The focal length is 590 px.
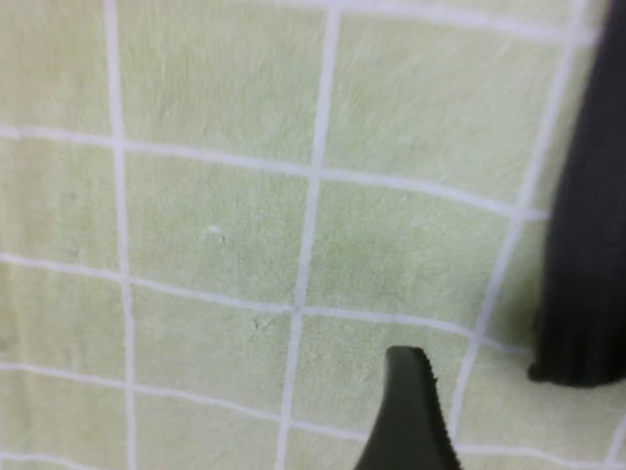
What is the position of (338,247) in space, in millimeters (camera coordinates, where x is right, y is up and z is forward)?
(7, -3, 152)

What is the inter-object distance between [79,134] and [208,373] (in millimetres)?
77

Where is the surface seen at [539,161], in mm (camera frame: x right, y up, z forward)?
(52, 17, 136)

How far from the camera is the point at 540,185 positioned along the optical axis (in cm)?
13.8

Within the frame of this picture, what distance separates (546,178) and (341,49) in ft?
0.184

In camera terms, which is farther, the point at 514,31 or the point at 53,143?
the point at 53,143

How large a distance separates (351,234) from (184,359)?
0.065 meters

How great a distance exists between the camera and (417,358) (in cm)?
10.8

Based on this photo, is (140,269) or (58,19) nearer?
(58,19)

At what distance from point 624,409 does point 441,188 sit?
8.6cm

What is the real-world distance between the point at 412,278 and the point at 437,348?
23 mm

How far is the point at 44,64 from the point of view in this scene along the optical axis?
140 millimetres

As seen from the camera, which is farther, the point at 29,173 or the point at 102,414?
the point at 102,414

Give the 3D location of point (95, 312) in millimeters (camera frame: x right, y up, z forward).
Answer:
(-63, -22, 171)

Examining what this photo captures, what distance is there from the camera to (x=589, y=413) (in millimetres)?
167

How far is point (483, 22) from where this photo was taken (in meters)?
0.125

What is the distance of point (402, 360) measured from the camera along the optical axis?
10.8cm

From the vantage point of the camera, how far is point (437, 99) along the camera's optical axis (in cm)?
13.3

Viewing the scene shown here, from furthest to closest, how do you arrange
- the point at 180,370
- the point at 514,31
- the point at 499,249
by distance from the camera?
the point at 180,370
the point at 499,249
the point at 514,31

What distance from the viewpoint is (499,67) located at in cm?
12.8

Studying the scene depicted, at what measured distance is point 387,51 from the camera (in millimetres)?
130

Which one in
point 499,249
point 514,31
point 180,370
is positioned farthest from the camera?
point 180,370

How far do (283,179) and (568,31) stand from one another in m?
0.071
